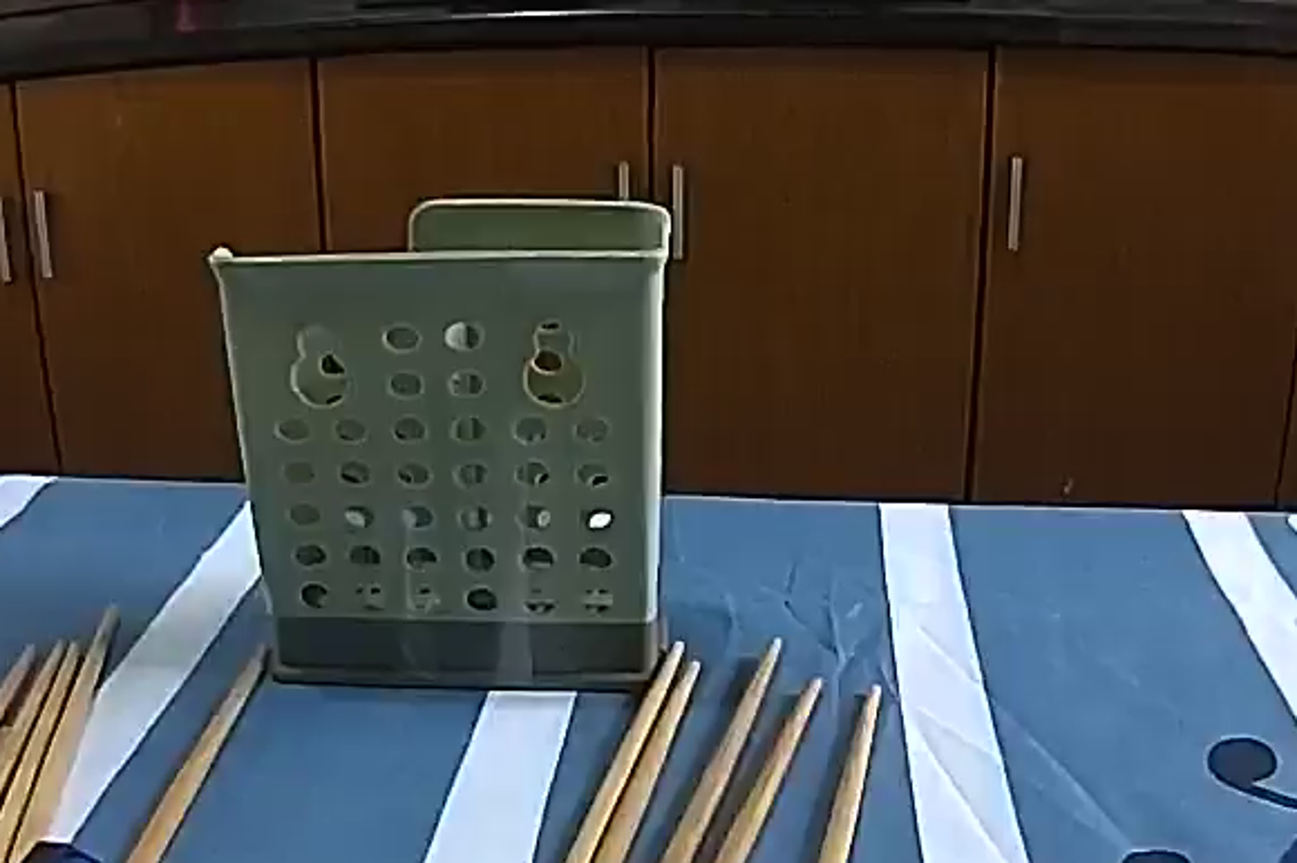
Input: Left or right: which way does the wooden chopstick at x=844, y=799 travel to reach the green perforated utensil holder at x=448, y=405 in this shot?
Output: left
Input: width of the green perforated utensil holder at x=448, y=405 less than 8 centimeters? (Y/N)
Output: N
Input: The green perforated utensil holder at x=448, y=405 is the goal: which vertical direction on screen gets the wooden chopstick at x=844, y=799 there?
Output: up
